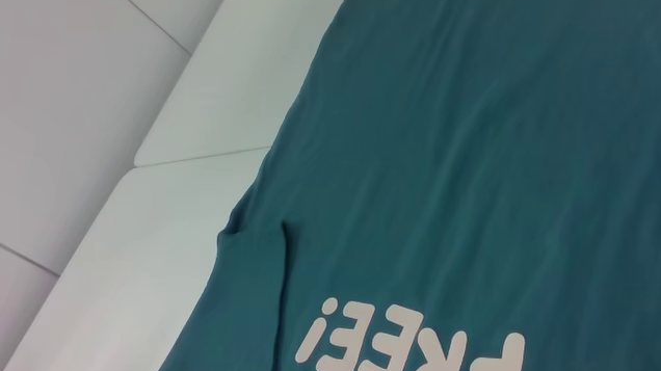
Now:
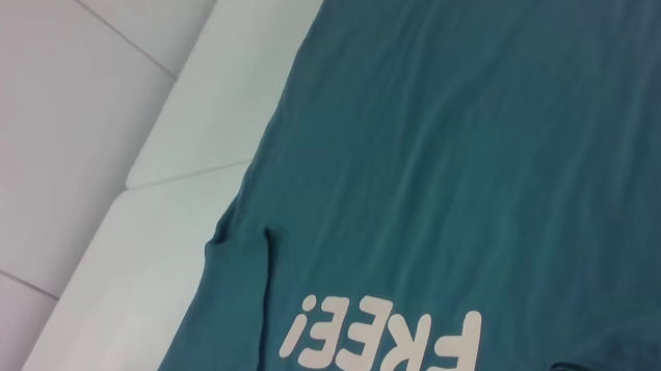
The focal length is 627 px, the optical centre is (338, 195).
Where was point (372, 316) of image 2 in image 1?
[400, 327]
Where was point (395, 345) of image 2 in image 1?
[425, 362]
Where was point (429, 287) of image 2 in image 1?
[465, 302]
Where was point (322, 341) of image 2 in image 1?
[343, 349]
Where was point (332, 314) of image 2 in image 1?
[354, 320]
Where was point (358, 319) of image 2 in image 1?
[383, 329]
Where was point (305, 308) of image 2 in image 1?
[324, 311]
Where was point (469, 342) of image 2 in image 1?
[509, 367]
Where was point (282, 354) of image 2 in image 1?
[298, 359]
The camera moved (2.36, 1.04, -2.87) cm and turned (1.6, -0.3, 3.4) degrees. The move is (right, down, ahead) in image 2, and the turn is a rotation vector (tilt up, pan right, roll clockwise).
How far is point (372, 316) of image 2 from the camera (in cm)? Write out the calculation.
Match in image 1: (400, 327)
Lens distortion: small
Without the rotation = (400, 327) rotated by (-1.6, 0.3, -3.4) degrees = (412, 341)
Parallax in x = 412 - 372 = 40 px
Pixels from centre = 412 - 338 = 74 px
Depth = (focal length * move right - pixels from centre * move ahead) / parallax = (627 * 2.36 - 74 * (-2.87)) / 40 = (1479.72 - (-212.38)) / 40 = 1692.1 / 40 = 42.3 cm
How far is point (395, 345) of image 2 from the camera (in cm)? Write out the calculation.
Match in image 1: (425, 362)
Lens distortion: small
Without the rotation = (425, 362) rotated by (-1.6, 0.3, -3.4) degrees = (439, 375)
Parallax in x = 439 - 395 = 44 px
Pixels from centre = 439 - 338 = 101 px
Depth = (focal length * move right - pixels from centre * move ahead) / parallax = (627 * 2.36 - 101 * (-2.87)) / 44 = (1479.72 - (-289.87)) / 44 = 1769.59 / 44 = 40.2 cm
